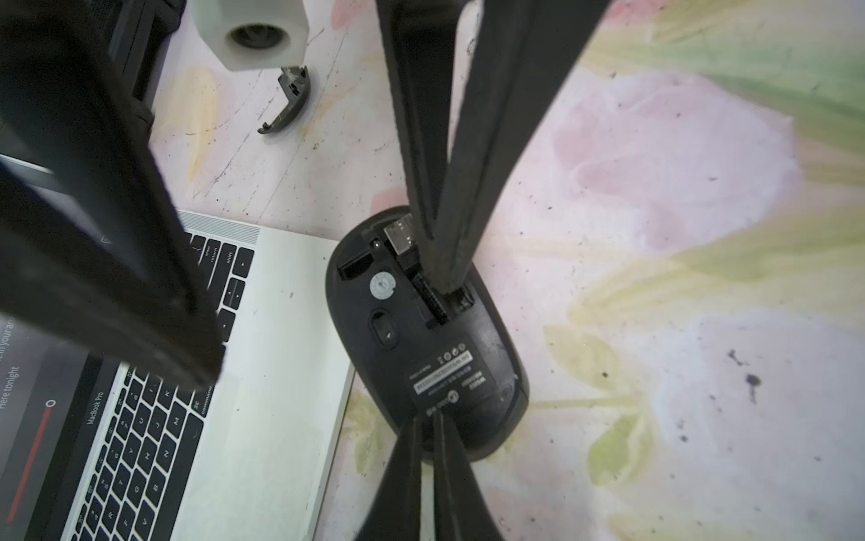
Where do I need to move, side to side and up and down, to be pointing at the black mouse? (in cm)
0.0 centimeters to the right; 1.4 centimeters up
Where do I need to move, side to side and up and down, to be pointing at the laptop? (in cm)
19.8 centimeters to the left; 11.2 centimeters down
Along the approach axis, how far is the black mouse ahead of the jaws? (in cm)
2.3 centimeters
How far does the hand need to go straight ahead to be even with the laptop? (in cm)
6.4 centimeters
